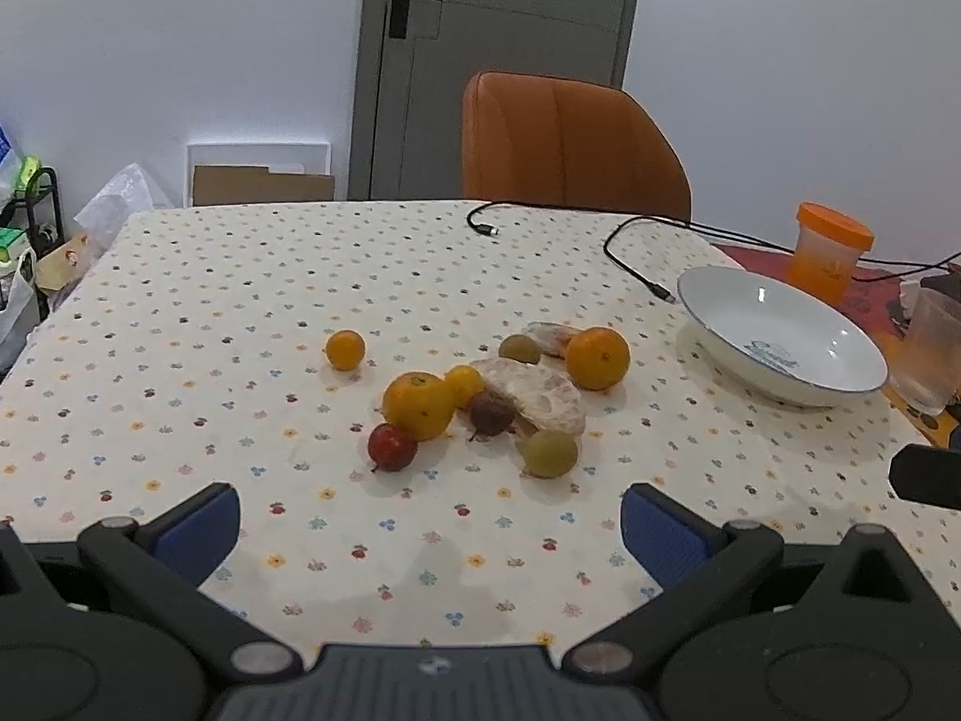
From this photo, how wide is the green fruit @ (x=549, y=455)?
3.0 cm
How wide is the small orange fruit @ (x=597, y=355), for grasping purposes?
4.3 cm
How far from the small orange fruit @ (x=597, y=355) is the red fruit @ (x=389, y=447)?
15.3 cm
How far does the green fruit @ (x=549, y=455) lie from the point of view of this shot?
29.5 cm
